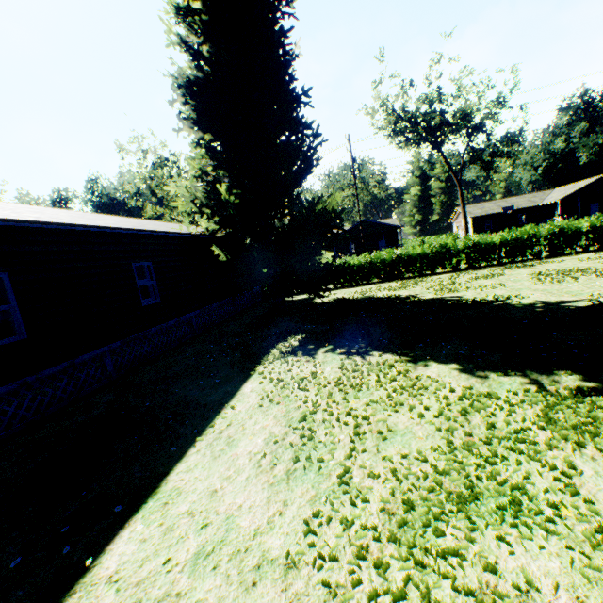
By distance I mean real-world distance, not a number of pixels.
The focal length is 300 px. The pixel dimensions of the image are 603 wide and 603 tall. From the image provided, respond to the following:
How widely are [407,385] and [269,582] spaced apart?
3.93 meters

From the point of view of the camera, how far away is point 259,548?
302 cm

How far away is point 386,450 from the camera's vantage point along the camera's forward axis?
412 cm

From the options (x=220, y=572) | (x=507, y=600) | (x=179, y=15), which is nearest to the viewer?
(x=507, y=600)

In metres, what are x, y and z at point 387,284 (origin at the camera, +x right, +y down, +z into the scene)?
(5.83, -1.18, 20.38)

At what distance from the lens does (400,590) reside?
2.38 m

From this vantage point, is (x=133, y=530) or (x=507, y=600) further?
(x=133, y=530)

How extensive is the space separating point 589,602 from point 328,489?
7.47 feet

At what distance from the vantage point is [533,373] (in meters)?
5.48

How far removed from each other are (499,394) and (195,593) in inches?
194

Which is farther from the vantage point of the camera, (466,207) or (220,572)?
(466,207)

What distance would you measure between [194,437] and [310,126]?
15.4m

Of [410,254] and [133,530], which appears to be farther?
[410,254]

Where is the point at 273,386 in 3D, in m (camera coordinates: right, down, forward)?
(-0.63, 1.94, 6.87)

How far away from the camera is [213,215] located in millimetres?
13055

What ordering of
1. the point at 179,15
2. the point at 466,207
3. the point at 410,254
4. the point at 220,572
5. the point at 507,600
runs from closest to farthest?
the point at 507,600 → the point at 220,572 → the point at 179,15 → the point at 410,254 → the point at 466,207

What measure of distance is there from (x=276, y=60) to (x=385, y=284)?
1371 centimetres

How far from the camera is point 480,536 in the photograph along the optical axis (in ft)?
9.02

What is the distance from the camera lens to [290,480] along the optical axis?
387 centimetres

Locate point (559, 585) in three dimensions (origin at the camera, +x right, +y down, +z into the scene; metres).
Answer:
(1.97, 2.17, 2.30)

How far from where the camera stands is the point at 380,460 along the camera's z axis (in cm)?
396

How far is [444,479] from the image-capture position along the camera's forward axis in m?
3.48

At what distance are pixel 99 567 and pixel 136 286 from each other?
9.28 meters
